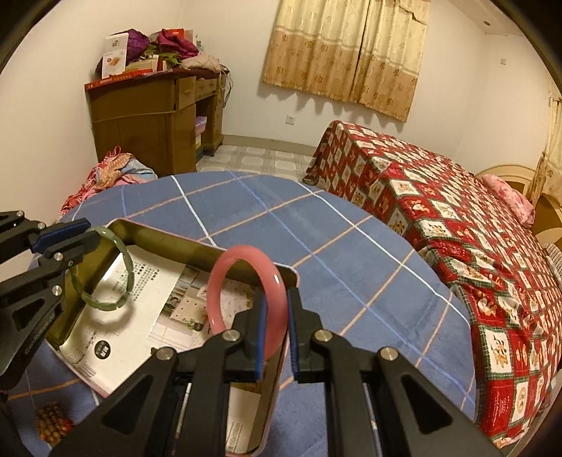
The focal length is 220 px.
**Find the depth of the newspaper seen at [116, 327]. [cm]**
14.7

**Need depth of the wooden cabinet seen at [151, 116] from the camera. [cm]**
81.7

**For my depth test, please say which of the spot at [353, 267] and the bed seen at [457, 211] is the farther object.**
bed seen at [457, 211]

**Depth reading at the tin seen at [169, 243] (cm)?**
19.3

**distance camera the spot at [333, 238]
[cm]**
27.8

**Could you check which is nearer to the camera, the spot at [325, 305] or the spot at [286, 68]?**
spot at [325, 305]

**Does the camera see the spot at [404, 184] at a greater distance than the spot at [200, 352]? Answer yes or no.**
yes

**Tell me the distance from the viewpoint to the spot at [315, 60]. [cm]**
140.4

